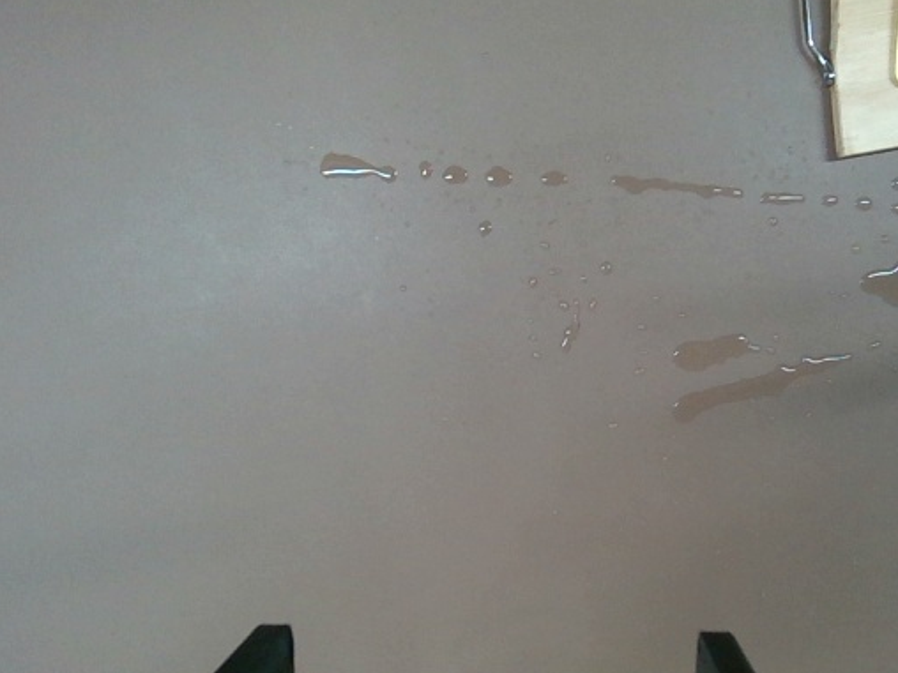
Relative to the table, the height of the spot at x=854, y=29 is 1.7 centimetres.
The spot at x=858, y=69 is 1.7 centimetres above the table.
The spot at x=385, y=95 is 0.0 centimetres above the table.
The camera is 60.6 centimetres above the table.
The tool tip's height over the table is 46.0 centimetres.
